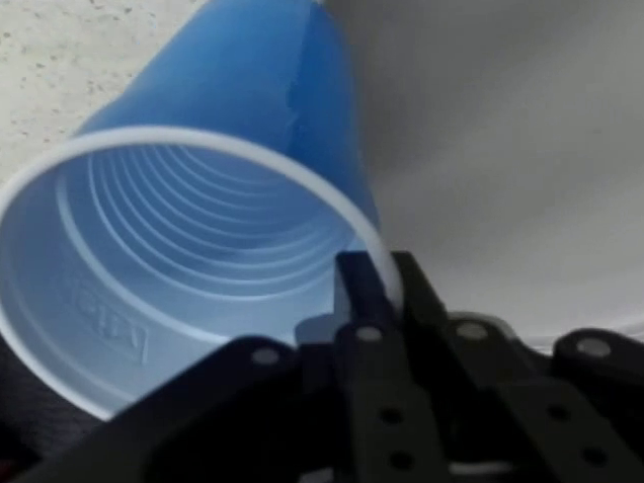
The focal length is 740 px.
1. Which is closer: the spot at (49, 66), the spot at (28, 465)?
Looks like the spot at (49, 66).
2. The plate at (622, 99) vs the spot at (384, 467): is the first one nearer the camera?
no
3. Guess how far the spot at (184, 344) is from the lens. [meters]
Looks like 0.199 m.
